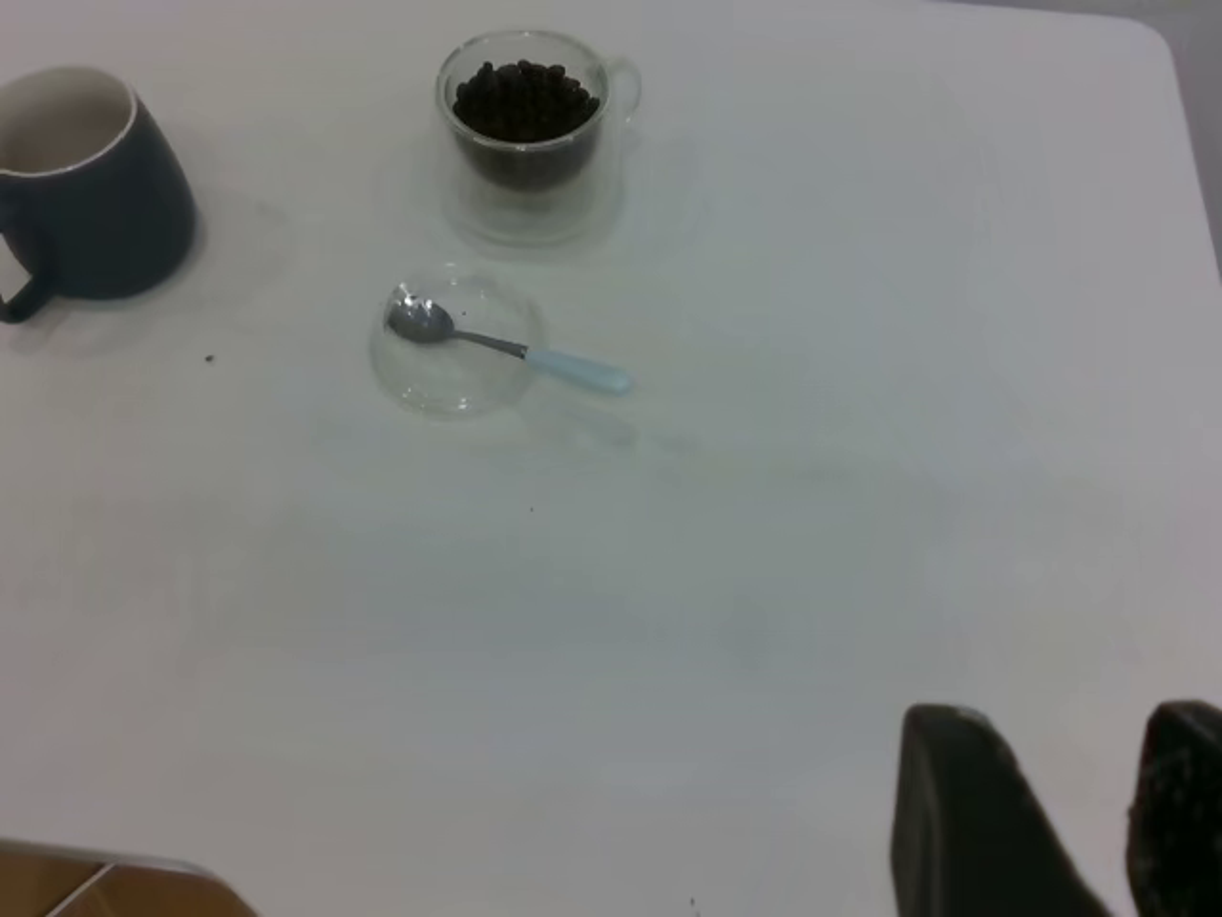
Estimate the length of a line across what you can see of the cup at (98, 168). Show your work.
Real size ≈ 10.8 cm
Endpoints: (98, 71), (98, 298)
Size in the image = 298 − 71 = 227 px
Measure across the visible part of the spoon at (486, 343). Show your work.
Real size ≈ 12.5 cm
Endpoints: (391, 307), (617, 394)
Size in the image = √((617 − 391)² + (394 − 307)²) = 242 px
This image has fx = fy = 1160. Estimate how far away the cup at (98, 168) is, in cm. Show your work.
Depth = focal length × real size ÷ size in the image = 1160 × 10.8 ÷ 227 = 55.2 cm
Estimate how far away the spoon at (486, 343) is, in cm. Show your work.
Depth = focal length × real size ÷ size in the image = 1160 × 12.5 ÷ 242 = 59.9 cm
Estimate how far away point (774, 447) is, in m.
0.552
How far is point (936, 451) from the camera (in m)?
0.550
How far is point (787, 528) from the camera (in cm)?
52.9
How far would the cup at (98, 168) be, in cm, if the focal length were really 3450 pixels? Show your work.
Depth = focal length × real size ÷ size in the image = 3450 × 10.8 ÷ 227 = 164.1 cm
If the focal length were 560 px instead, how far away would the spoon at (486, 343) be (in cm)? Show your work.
Depth = focal length × real size ÷ size in the image = 560 × 12.5 ÷ 242 = 28.9 cm
